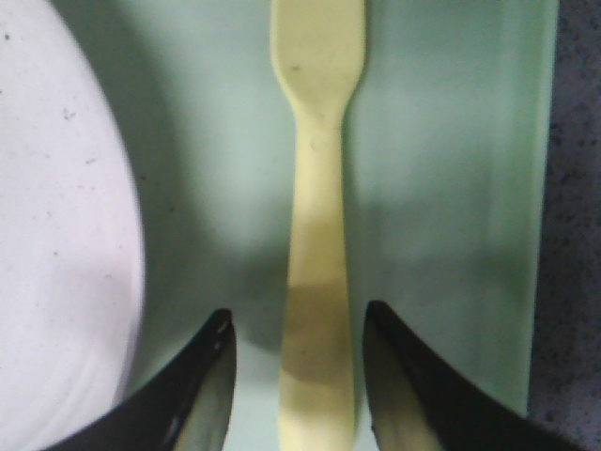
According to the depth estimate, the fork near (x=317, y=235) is 13 cm from the camera.
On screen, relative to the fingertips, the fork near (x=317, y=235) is higher.
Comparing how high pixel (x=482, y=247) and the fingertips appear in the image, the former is higher.
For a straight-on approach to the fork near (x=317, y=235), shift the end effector 0 cm right and 2 cm up.
